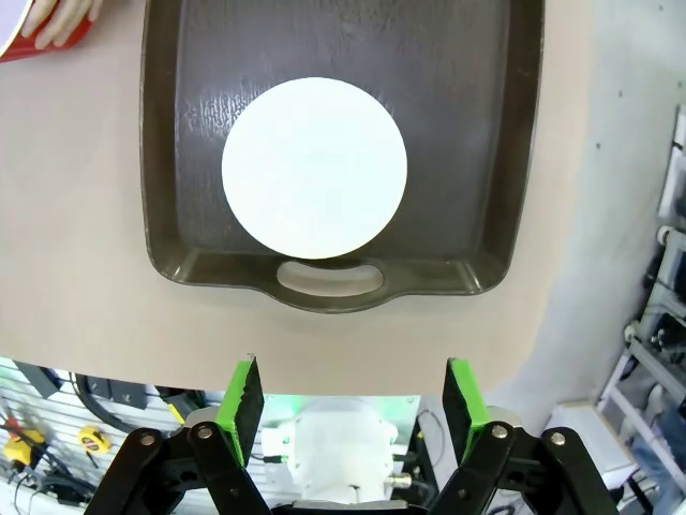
Operator: Which one's further back, the spot at (281, 235) or the spot at (101, 248)?
A) the spot at (101, 248)
B) the spot at (281, 235)
Robot: A
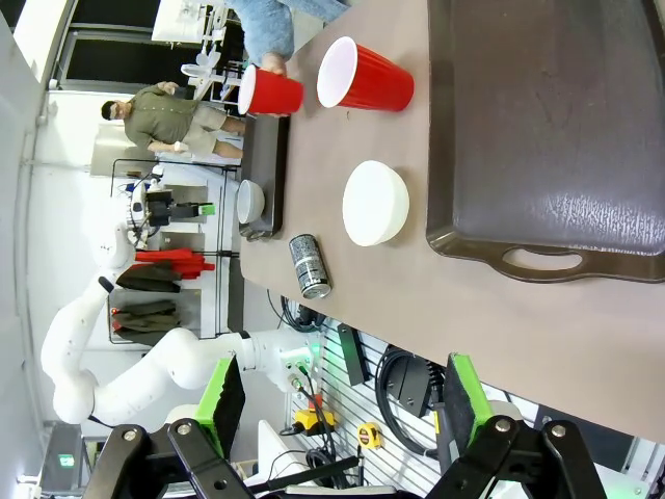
Operator: Which one's further back, the spot at (471, 58) or the spot at (200, 60)?
A) the spot at (471, 58)
B) the spot at (200, 60)
Robot: B
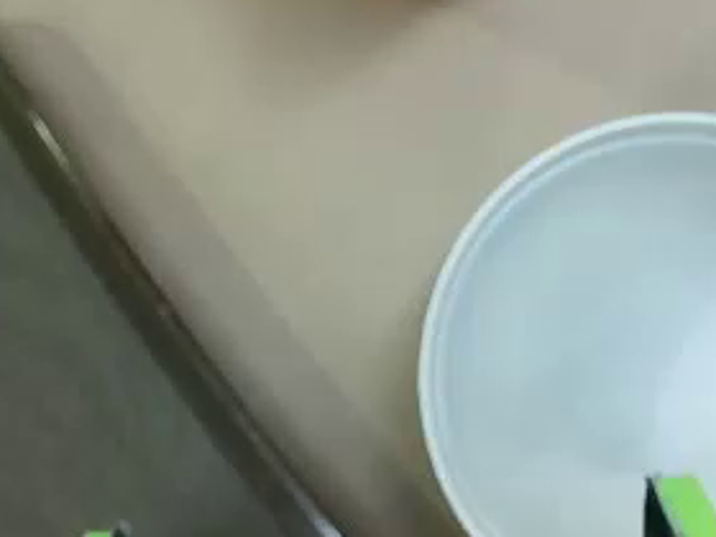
Operator: Which one's further back, the spot at (124, 67) or the spot at (701, 407)?
A) the spot at (701, 407)
B) the spot at (124, 67)
Robot: B
